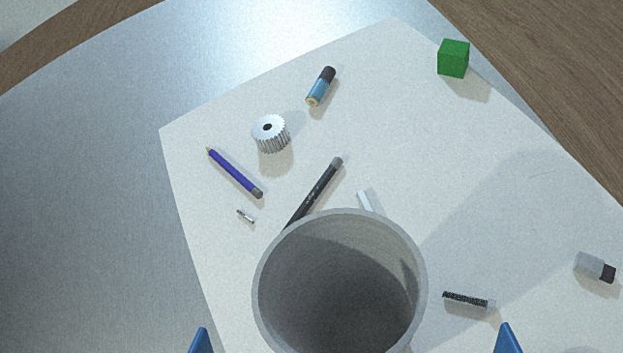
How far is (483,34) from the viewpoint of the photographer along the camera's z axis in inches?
60.90

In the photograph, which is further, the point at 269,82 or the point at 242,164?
the point at 269,82

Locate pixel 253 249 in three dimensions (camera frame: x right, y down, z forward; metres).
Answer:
(-0.046, 0.057, 0.299)

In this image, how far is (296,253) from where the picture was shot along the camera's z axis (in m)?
0.177

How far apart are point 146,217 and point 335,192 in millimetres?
186

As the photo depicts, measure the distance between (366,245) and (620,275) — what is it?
0.670ft

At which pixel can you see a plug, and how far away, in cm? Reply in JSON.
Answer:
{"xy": [593, 268], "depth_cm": 20.9}

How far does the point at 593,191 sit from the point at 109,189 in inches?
18.71

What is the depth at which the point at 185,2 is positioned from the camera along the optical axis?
2.124 ft

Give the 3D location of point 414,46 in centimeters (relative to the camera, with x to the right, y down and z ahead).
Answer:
(11.5, -14.8, 40.6)

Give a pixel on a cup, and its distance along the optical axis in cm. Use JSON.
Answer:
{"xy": [341, 293], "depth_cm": 22.2}

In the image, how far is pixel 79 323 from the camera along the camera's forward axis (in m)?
0.295

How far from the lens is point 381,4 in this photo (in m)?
0.479

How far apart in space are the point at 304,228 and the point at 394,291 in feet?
0.231

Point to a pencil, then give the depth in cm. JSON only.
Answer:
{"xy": [315, 191], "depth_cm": 30.8}

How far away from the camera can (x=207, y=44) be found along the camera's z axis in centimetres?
51.7

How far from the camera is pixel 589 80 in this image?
1.251m

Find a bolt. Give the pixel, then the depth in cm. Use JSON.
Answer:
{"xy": [472, 301], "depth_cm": 22.6}

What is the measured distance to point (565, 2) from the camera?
1609mm
